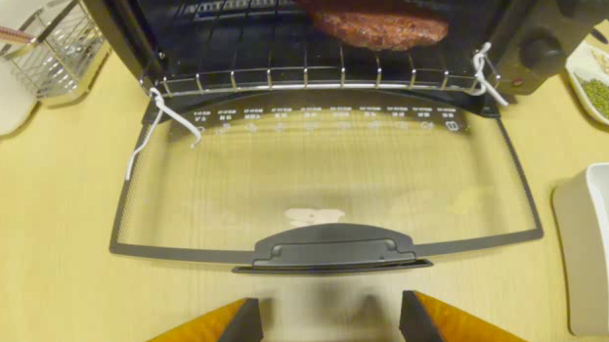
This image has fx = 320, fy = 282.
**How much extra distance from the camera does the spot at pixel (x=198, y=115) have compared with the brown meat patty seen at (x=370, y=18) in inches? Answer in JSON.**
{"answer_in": 2.6}

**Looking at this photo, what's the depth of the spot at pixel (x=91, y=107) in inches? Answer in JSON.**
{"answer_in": 10.2}

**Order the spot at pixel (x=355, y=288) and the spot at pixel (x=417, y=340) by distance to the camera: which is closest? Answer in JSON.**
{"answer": "spot at pixel (x=417, y=340)"}

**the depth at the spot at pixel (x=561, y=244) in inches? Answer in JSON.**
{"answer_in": 7.0}

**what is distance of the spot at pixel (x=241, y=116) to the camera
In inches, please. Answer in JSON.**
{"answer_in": 9.4}

